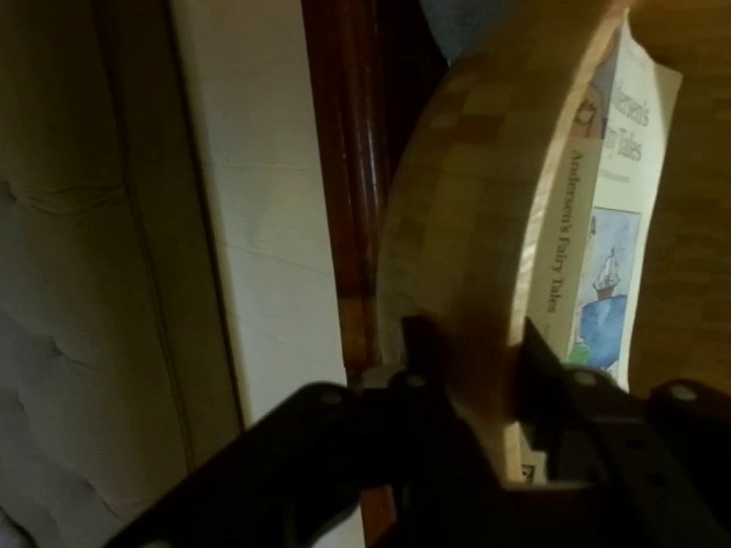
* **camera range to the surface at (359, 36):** 10.4 inches
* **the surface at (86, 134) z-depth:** 20.2 inches
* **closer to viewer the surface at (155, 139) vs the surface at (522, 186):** the surface at (522, 186)
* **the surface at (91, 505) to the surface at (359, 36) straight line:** 23.7 inches
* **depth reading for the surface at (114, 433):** 23.0 inches
